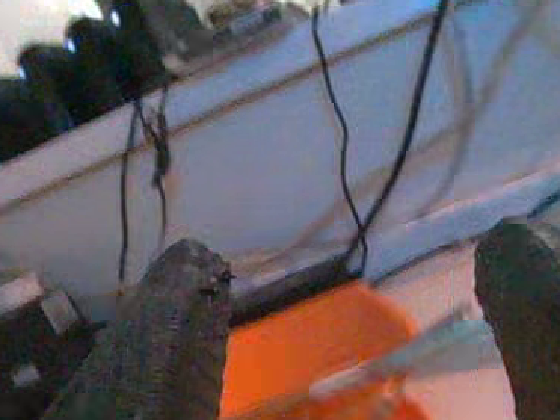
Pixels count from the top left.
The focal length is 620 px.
Please determine how far apart the spot at (196, 179) and the metal utensil at (400, 357) are. (in cm) Format: JSON
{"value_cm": 37.3}
What is the distance between the spot at (461, 145) and the spot at (118, 260), measured point to point? (in cm) Format: JSON
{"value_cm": 34.2}
Verify: the metal utensil at (400, 357) has smaller depth from the camera than the spot at (40, 129). Format: JSON
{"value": true}
Estimate the camera's range to the spot at (461, 145). (in cm) Format: JSON
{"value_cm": 51.9}
Distance from camera to the spot at (145, 284): does it exceed 11 centimetres? Format: JSON
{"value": false}
Measure the straight-line distance from the spot at (136, 32) to the spot at (145, 284). (in cm) Format: JSON
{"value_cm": 55.4}
